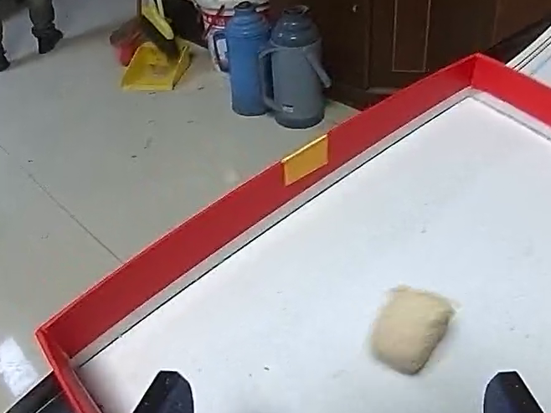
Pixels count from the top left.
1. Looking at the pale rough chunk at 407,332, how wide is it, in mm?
22 mm
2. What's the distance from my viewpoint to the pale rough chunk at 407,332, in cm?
16.1 cm
